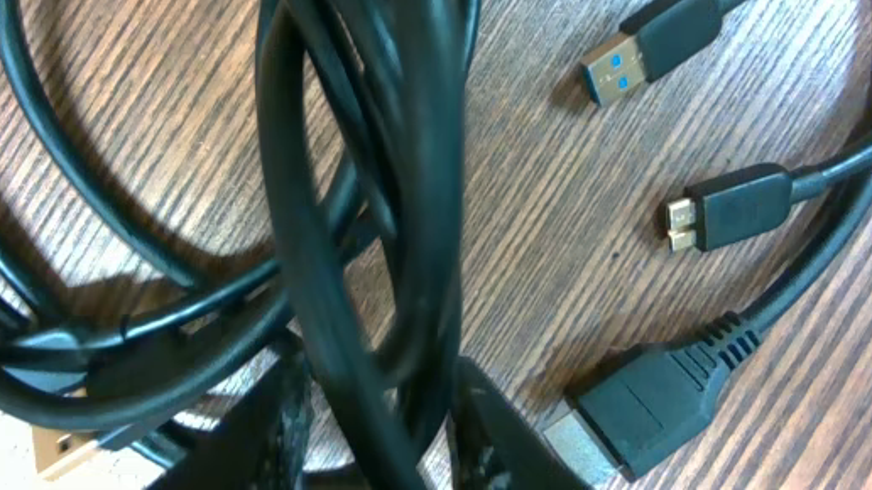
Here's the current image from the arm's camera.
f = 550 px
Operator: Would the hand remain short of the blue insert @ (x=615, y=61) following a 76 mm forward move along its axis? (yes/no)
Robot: No.
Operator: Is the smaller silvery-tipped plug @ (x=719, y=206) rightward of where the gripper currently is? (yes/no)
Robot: Yes.
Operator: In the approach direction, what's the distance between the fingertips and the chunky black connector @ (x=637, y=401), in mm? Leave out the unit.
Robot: 16
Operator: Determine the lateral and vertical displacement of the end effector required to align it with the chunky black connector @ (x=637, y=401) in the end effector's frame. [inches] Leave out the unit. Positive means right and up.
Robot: (+2.2, -0.9)
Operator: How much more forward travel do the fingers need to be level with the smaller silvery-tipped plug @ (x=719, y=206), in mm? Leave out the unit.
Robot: 34
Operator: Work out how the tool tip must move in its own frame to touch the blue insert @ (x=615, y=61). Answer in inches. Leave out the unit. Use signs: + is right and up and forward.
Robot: (+2.1, +1.7, +2.0)
